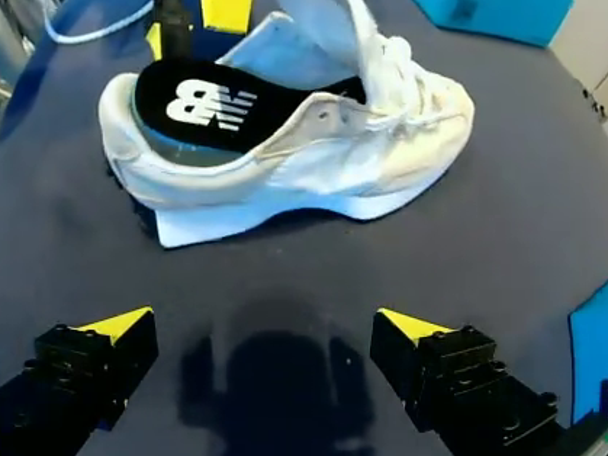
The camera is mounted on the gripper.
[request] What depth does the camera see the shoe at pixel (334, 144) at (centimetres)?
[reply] About 15.9 centimetres from the camera.
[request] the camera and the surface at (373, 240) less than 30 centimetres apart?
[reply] yes
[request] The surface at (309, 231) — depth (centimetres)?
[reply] The depth is 23.2 centimetres.
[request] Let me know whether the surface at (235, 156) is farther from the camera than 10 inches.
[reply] no
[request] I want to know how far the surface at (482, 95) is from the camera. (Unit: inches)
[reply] That's 11.9 inches.
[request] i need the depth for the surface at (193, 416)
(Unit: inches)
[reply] 7.1 inches, roughly.
